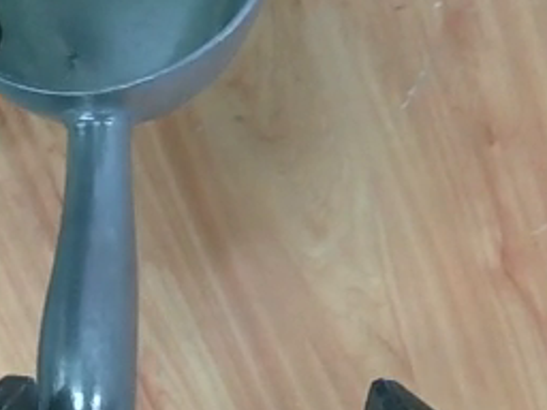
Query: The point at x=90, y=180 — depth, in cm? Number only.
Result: 17.3
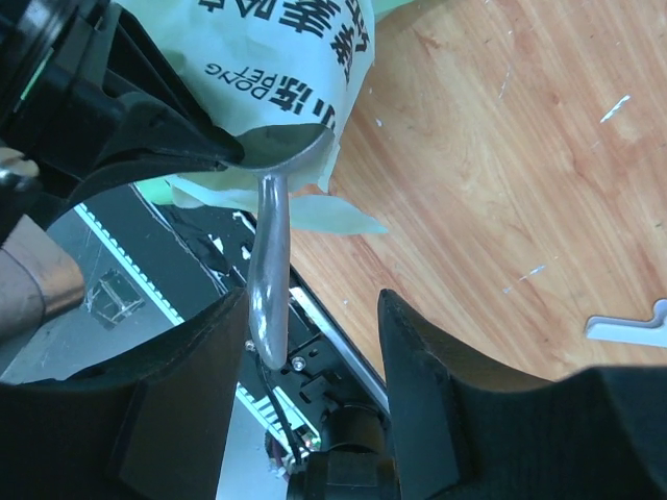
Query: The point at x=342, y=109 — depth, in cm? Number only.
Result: 18.4
